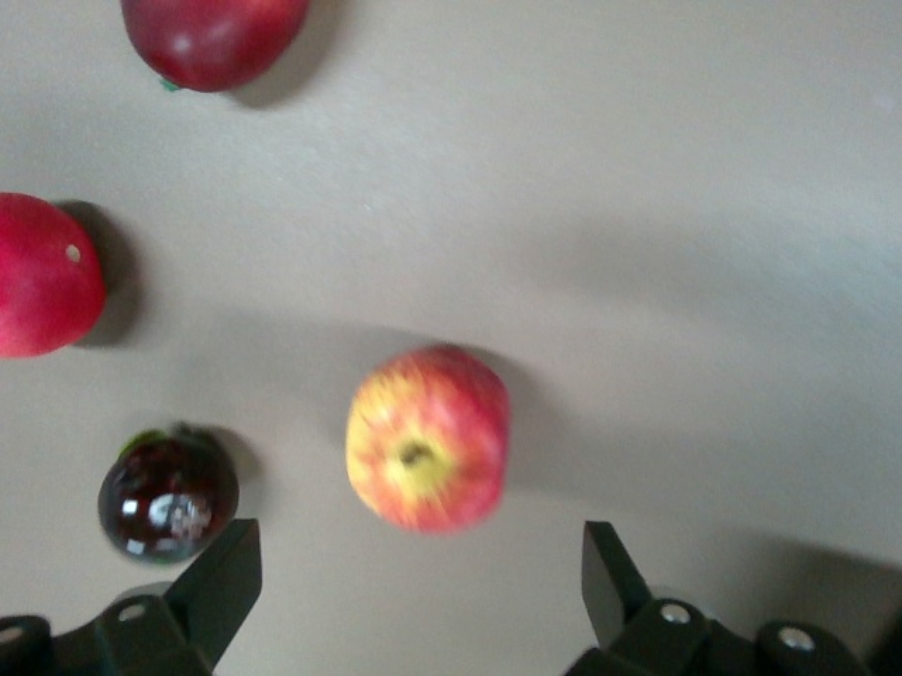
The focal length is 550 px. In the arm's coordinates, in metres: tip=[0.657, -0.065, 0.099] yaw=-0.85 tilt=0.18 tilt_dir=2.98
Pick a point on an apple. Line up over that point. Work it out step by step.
Apple: at (430, 414)
Where the gripper would land: (443, 487)
Offset right in the image ≈ -0.004 m
Offset up in the image ≈ 0.029 m
Image right, in the arm's axes = (cos(yaw), sin(yaw)) = (cos(-0.85), sin(-0.85)) = (0.660, -0.751)
Image up, in the arm's axes = (-sin(yaw), cos(yaw)) = (0.751, 0.660)
Move = offset right * image right + offset up * image up = -0.004 * (0.660, -0.751) + 0.029 * (0.751, 0.660) = (0.019, 0.022) m
Goal = tip + move = (0.657, -0.065) + (0.019, 0.022) = (0.676, -0.043) m
Distance to move = sqrt(0.019^2 + 0.022^2) = 0.029 m
Already lined up (within 0.02 m)? 0.029 >= 0.02, so no
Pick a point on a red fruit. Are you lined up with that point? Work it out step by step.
Red fruit: at (51, 280)
Where the gripper would land: (443, 487)
Offset right in the image ≈ -0.171 m
Offset up in the image ≈ 0.077 m
Image right, in the arm's axes = (cos(yaw), sin(yaw)) = (cos(-0.85), sin(-0.85)) = (0.660, -0.751)
Image up, in the arm's axes = (-sin(yaw), cos(yaw)) = (0.751, 0.660)
Move = offset right * image right + offset up * image up = -0.171 * (0.660, -0.751) + 0.077 * (0.751, 0.660) = (-0.055, 0.179) m
Goal = tip + move = (0.657, -0.065) + (-0.055, 0.179) = (0.602, 0.114) m
Distance to move = sqrt((-0.055)^2 + 0.179^2) = 0.187 m
Lined up (within 0.02 m)? 0.187 >= 0.02, so no
